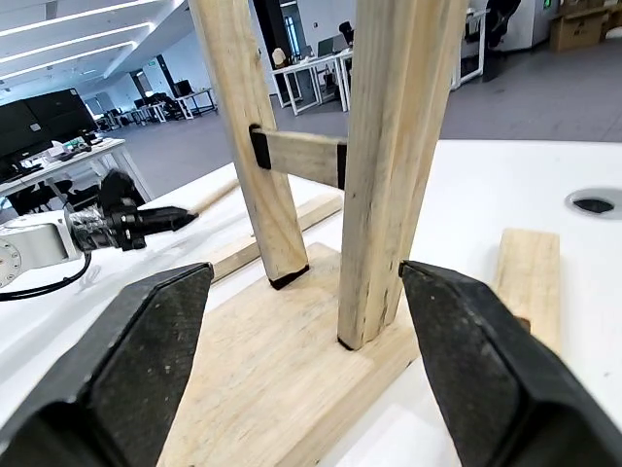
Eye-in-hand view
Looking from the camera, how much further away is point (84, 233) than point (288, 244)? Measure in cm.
11.4 centimeters
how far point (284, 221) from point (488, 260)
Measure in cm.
17.4 centimeters
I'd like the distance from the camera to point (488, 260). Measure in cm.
24.9 centimeters
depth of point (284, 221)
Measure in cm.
24.7 centimeters
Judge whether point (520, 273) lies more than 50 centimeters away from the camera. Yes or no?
no
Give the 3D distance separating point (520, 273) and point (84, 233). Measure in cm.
45.8 centimeters
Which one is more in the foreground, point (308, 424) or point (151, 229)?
point (308, 424)
